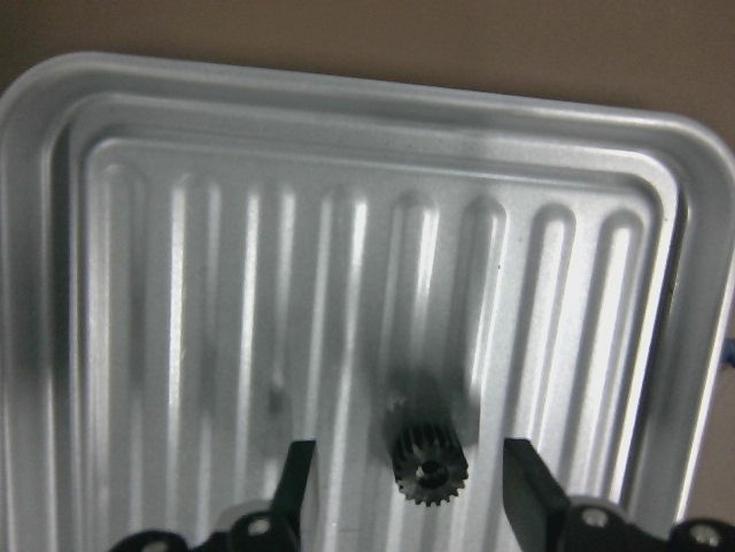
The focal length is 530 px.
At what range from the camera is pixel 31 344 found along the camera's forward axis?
149mm

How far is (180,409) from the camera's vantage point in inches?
6.22

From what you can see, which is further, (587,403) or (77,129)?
(587,403)

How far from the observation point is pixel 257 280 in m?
0.15

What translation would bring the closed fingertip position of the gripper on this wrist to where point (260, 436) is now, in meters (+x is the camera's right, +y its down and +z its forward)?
(-0.045, -0.009, 0.001)

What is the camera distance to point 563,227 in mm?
155

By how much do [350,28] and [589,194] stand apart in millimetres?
81

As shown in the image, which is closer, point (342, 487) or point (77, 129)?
point (77, 129)

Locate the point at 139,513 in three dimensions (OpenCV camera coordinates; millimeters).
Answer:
(-70, 73, 163)

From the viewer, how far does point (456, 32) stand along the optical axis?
14.5 centimetres

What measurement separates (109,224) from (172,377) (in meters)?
0.05

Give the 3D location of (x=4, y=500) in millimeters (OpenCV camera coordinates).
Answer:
(-106, 65, 153)

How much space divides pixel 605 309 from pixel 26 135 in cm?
16.7

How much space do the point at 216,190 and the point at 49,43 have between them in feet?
0.19

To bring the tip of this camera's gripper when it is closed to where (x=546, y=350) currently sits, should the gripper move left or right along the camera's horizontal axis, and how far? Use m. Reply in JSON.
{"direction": "right", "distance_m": 0.041}

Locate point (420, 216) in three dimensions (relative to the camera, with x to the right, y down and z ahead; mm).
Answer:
(14, -17, 152)

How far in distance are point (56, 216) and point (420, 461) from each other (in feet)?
0.40

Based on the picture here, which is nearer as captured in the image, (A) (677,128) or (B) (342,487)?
(A) (677,128)

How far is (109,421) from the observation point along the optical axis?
15.7 centimetres

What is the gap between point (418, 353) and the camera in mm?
159

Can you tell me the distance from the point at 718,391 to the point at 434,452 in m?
0.10

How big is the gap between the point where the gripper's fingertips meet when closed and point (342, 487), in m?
0.02

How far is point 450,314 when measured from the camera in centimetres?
15.7

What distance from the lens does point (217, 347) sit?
155 millimetres
